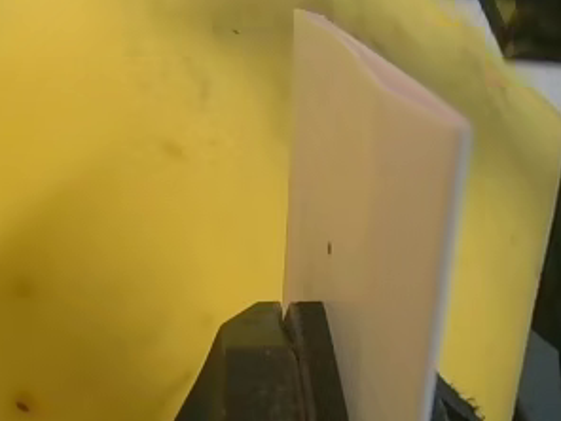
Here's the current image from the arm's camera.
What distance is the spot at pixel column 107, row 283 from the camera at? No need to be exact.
15 cm

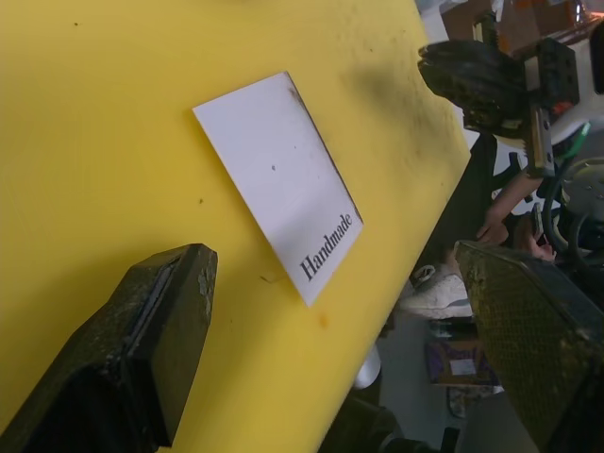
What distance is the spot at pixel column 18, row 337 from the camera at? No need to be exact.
8 cm

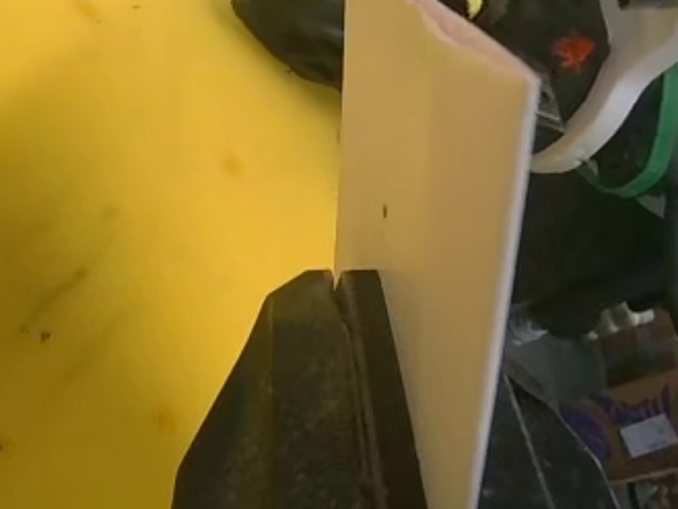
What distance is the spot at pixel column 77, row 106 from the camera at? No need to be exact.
16 cm

